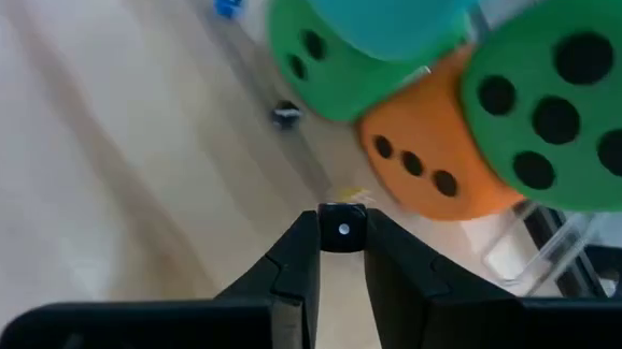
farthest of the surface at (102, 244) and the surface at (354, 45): the surface at (102, 244)
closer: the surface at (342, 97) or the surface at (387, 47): the surface at (387, 47)
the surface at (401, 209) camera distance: 240 mm
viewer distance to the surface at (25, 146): 178 mm
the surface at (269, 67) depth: 226 mm
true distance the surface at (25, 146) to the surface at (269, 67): 139 mm
